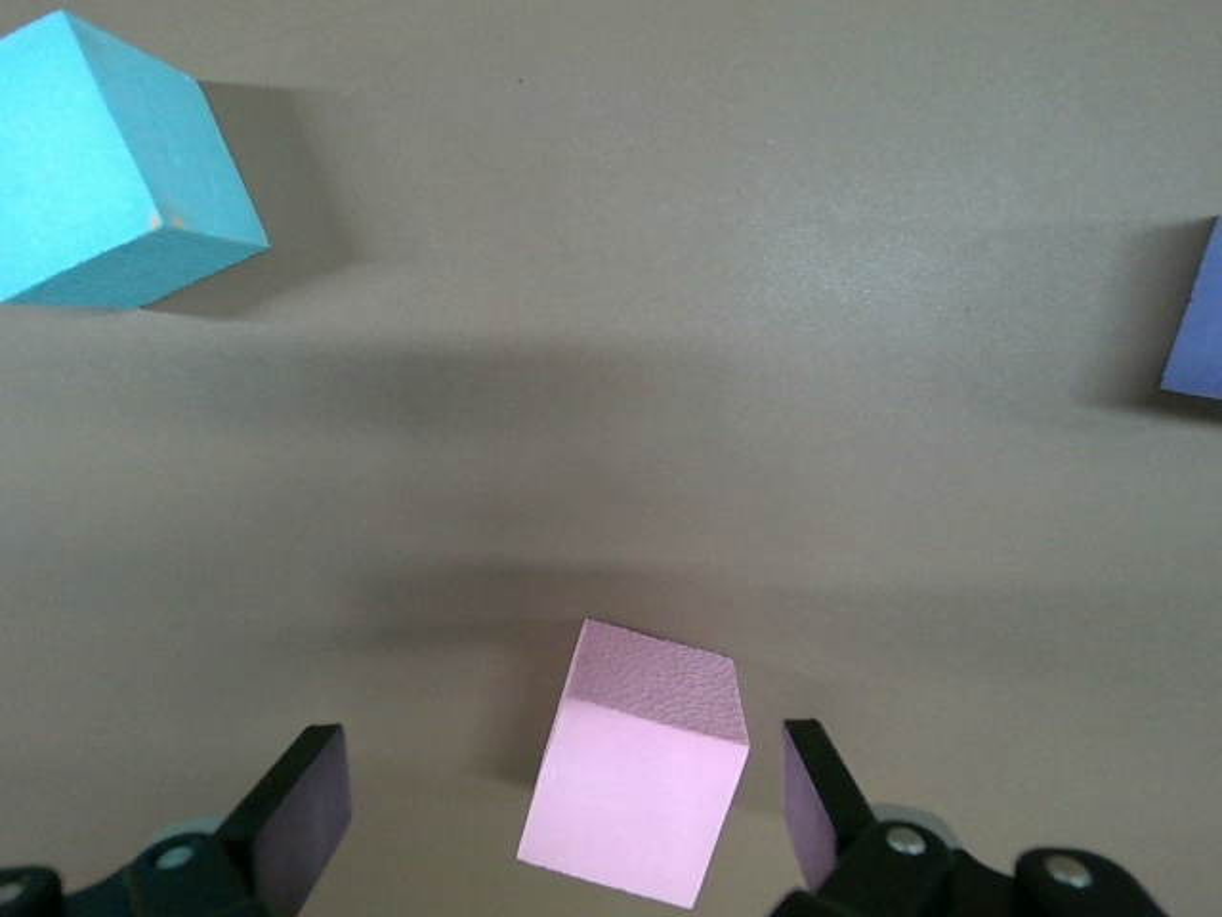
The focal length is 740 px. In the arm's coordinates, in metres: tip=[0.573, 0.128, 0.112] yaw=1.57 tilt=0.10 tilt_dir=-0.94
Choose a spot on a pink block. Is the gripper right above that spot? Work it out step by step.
Pink block: at (646, 746)
Going straight down, the gripper lands at: (609, 564)
Offset right in the image ≈ 0.016 m
Offset up in the image ≈ -0.040 m
Image right, in the arm's axes = (cos(yaw), sin(yaw)) = (cos(1.57), sin(1.57)) = (0.001, 1.000)
Image up, in the arm's axes = (-sin(yaw), cos(yaw)) = (-1.000, 0.001)
Move = offset right * image right + offset up * image up = 0.016 * (0.001, 1.000) + (-0.040) * (-1.000, 0.001) = (0.040, 0.016) m
Target = tip + move = (0.573, 0.128) + (0.040, 0.016) = (0.613, 0.144) m
Length of the move = sqrt(0.040^2 + 0.016^2) = 0.043 m
Lined up (within 0.02 m)? 0.043 >= 0.02, so no
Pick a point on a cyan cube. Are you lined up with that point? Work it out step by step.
Cyan cube: at (125, 201)
Going straight down, the gripper lands at: (609, 564)
Offset right in the image ≈ -0.132 m
Offset up in the image ≈ 0.125 m
Image right, in the arm's axes = (cos(yaw), sin(yaw)) = (cos(1.57), sin(1.57)) = (0.001, 1.000)
Image up, in the arm's axes = (-sin(yaw), cos(yaw)) = (-1.000, 0.001)
Move = offset right * image right + offset up * image up = -0.132 * (0.001, 1.000) + 0.125 * (-1.000, 0.001) = (-0.125, -0.132) m
Target = tip + move = (0.573, 0.128) + (-0.125, -0.132) = (0.448, -0.004) m
Length of the move = sqrt((-0.125)^2 + (-0.132)^2) = 0.182 m
Lined up (within 0.02 m)? 0.182 >= 0.02, so no
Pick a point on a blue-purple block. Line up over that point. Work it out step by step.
Blue-purple block: at (1194, 367)
Going straight down, the gripper lands at: (609, 564)
Offset right in the image ≈ 0.195 m
Offset up in the image ≈ 0.074 m
Image right, in the arm's axes = (cos(yaw), sin(yaw)) = (cos(1.57), sin(1.57)) = (0.001, 1.000)
Image up, in the arm's axes = (-sin(yaw), cos(yaw)) = (-1.000, 0.001)
Move = offset right * image right + offset up * image up = 0.195 * (0.001, 1.000) + 0.074 * (-1.000, 0.001) = (-0.074, 0.195) m
Target = tip + move = (0.573, 0.128) + (-0.074, 0.195) = (0.499, 0.323) m
Length of the move = sqrt((-0.074)^2 + 0.195^2) = 0.209 m
Lined up before moving (within 0.02 m)? 0.209 >= 0.02, so no
